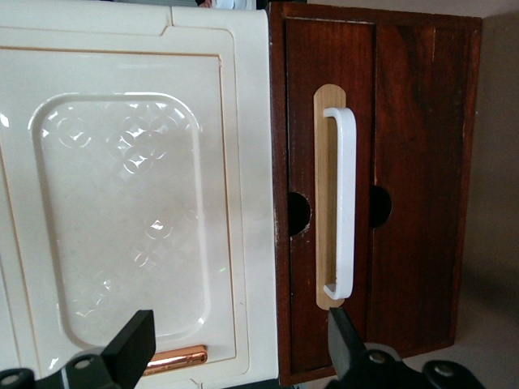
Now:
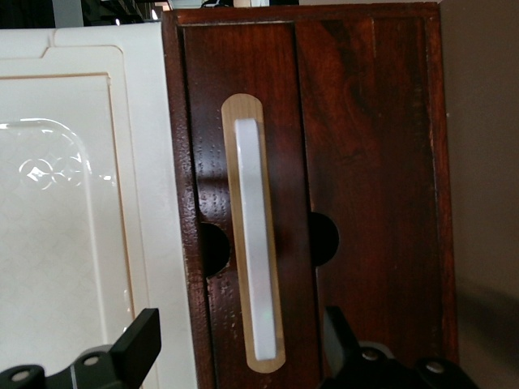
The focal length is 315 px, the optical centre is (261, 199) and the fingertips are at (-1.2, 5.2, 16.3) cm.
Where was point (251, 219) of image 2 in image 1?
[345, 191]
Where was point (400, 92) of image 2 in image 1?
[446, 92]
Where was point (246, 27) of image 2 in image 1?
[338, 25]
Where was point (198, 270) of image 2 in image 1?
[284, 230]
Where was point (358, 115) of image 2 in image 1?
[415, 109]
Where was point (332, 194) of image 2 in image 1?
[390, 172]
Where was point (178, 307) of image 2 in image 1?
[266, 260]
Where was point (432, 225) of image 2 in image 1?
[455, 199]
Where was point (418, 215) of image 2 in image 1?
[446, 190]
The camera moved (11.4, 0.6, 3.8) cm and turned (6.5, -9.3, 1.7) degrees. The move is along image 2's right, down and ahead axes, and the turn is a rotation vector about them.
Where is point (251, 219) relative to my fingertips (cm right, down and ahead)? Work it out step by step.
Match in image 1: (345, 191)
Lens distortion: small
With the camera's turn undone = (345, 191) rotated by (-6.5, 9.3, -1.7) degrees = (403, 224)
Parallax in x = 403 − 251 = 152 px
Pixels from centre = 403 − 261 = 142 px
Depth = (focal length × move right − pixels from centre × move ahead) / parallax = (315 × 11.4 − 142 × 3.8) / 152 = (3591 − 539.6) / 152 = 3051.4 / 152 = 20.1 cm
Right of the camera = (x − centre x) × depth / focal length = (251 − 261) × 20.1 / 315 = -0.6 cm
Down from the camera = (y − centre y) × depth / focal length = (219 − 199) × 20.1 / 315 = 1.3 cm
Offset = (right, down, depth) − fingertips = (-0.6, 1.3, 20.1) − (-1.2, 5.2, 16.3) = (0.6, -3.9, 3.8) cm
Between the fingers? no
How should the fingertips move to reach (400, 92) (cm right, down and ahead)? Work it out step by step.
Match in image 1: (446, 92)
Lens distortion: small
With the camera's turn undone = (446, 92) rotated by (-6.5, 9.3, -1.7) degrees = (511, 114)
Parallax in x = 511 − 400 = 111 px
Pixels from centre = 511 − 261 = 250 px
Depth = (focal length × move right − pixels from centre × move ahead) / parallax = (315 × 11.4 − 250 × 3.8) / 111 = (3591 − 950) / 111 = 2641 / 111 = 23.8 cm
Right of the camera = (x − centre x) × depth / focal length = (400 − 261) × 23.8 / 315 = 10.5 cm
Down from the camera = (y − centre y) × depth / focal length = (92 − 199) × 23.8 / 315 = -8.1 cm
Offset = (right, down, depth) − fingertips = (10.5, -8.1, 23.8) − (-1.2, 5.2, 16.3) = (11.7, -13.3, 7.5) cm
Between the fingers? no
